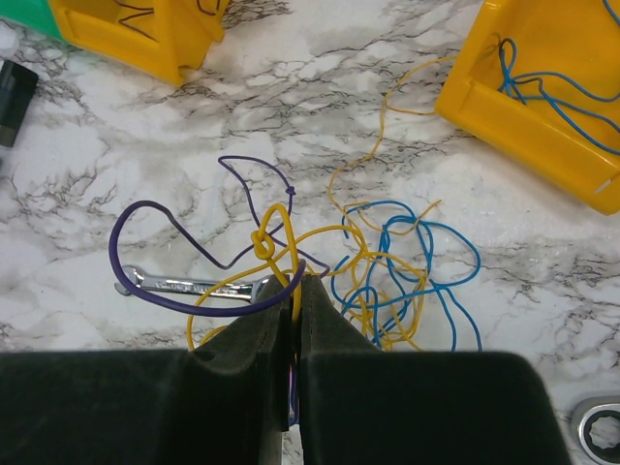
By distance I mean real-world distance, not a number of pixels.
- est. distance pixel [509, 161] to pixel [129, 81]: 31.7cm
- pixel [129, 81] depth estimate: 33.5cm
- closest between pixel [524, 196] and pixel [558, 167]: pixel [558, 167]
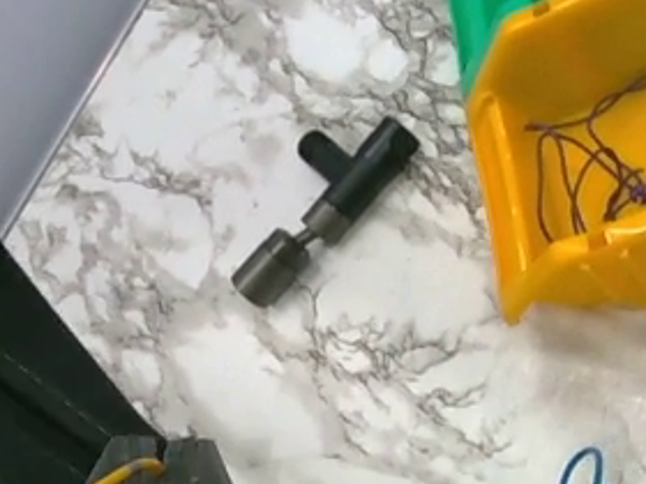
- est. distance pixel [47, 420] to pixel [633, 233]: 26.5cm
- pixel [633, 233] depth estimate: 35.5cm
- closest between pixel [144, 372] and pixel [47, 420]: pixel [47, 420]
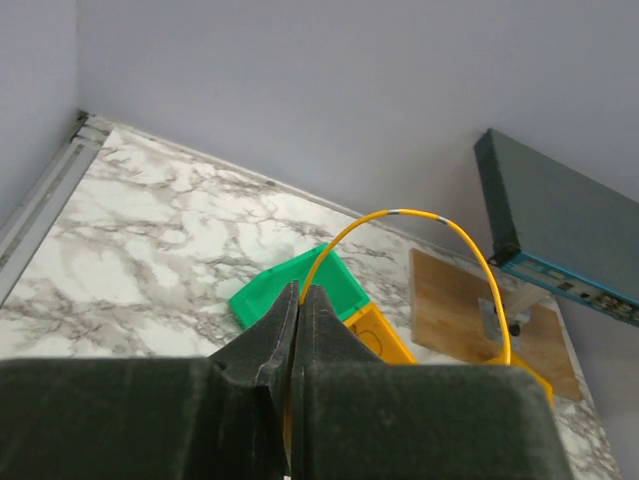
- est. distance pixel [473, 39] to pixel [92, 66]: 59.6cm
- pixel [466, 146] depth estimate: 71.1cm
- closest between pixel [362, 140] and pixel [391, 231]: pixel [362, 140]
